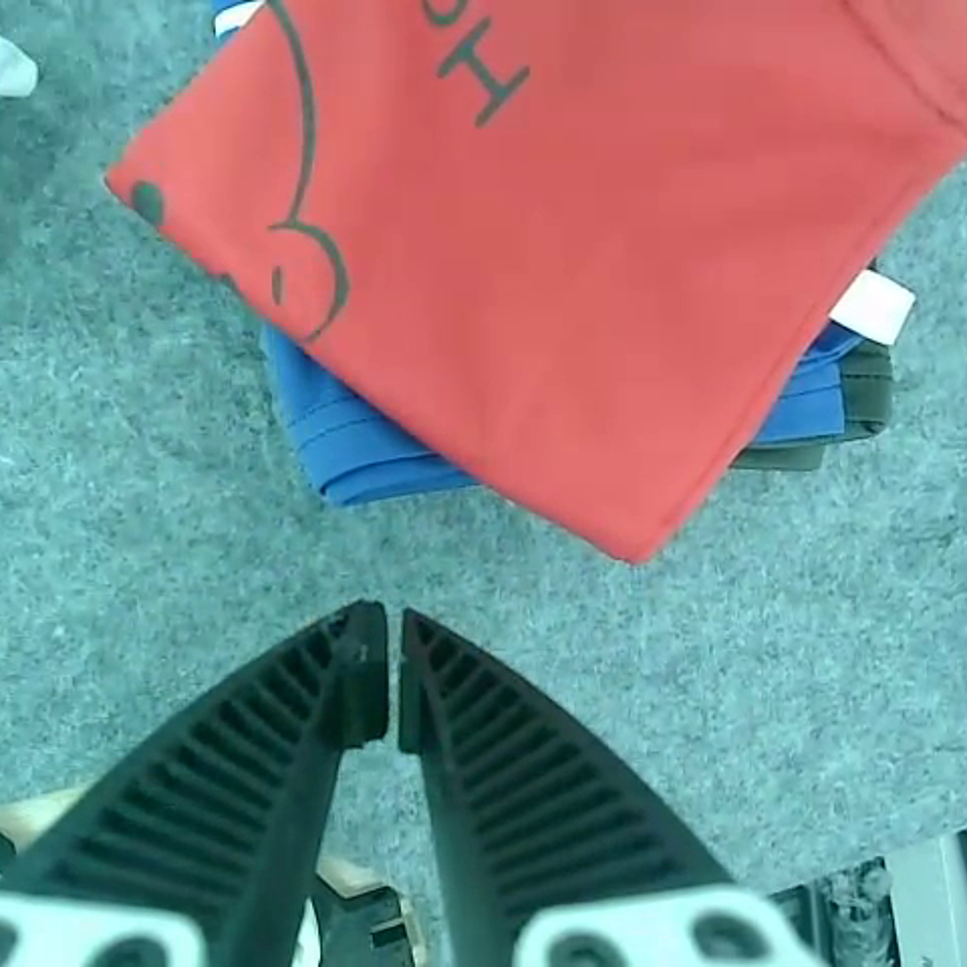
> Hey, could you tell me where the small white tag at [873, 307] sits relative to the gripper camera? Give me x, y, z in centimeters, with the axes defined as x right, y down, z forward.
(9.7, -4.1, 21.2)
